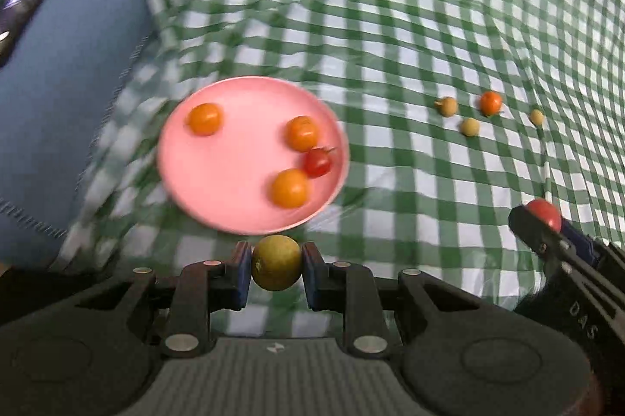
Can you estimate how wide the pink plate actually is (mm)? Probably around 200 millimetres.
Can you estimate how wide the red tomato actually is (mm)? Probably around 33 millimetres.
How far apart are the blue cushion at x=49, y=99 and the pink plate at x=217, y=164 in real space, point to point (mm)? I'd say 187 millimetres.
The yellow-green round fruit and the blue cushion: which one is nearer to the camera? Pretty sure it's the yellow-green round fruit.
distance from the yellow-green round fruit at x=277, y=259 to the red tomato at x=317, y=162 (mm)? That's roughly 213 millimetres.
